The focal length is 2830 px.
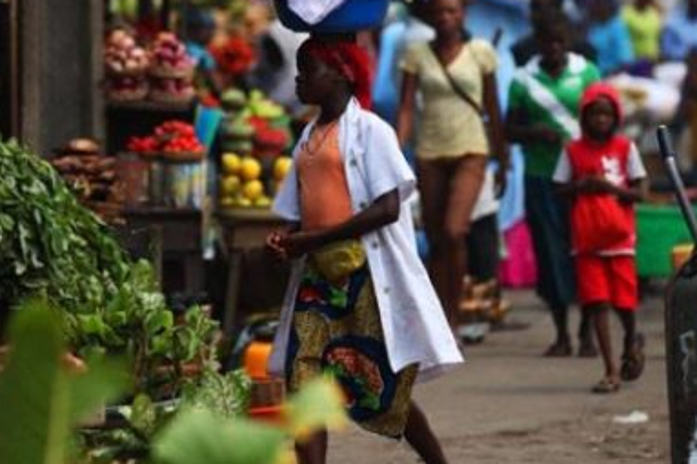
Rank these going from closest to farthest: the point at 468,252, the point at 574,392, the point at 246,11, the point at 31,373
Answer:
the point at 31,373, the point at 574,392, the point at 468,252, the point at 246,11

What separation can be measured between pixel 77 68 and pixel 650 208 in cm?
480

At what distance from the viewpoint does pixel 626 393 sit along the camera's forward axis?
1399 centimetres

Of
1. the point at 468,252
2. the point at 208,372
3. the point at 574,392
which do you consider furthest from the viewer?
the point at 468,252

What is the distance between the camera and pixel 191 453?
492cm

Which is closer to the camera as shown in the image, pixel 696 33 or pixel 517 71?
pixel 517 71

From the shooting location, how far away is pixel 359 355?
31.2ft

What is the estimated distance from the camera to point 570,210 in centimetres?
1468

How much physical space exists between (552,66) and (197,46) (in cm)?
432

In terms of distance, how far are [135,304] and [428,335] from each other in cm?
98

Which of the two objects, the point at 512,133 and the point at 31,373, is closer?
the point at 31,373

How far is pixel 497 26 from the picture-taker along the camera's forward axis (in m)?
22.1

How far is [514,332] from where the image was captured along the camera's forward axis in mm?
17485

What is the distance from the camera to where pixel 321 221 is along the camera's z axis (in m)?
9.49

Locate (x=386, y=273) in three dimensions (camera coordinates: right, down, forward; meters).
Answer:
(0.13, 0.14, 9.46)

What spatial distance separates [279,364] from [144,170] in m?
4.25

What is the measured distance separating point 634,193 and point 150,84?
2.50m

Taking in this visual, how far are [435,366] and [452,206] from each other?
5415mm

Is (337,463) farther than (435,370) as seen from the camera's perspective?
Yes

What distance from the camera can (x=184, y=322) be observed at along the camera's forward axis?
31.5 ft

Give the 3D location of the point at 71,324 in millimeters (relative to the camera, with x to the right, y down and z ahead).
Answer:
(-906, 304, 9273)

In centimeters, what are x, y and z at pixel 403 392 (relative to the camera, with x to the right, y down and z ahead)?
(18, 54, 955)

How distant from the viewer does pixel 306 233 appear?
9422 mm
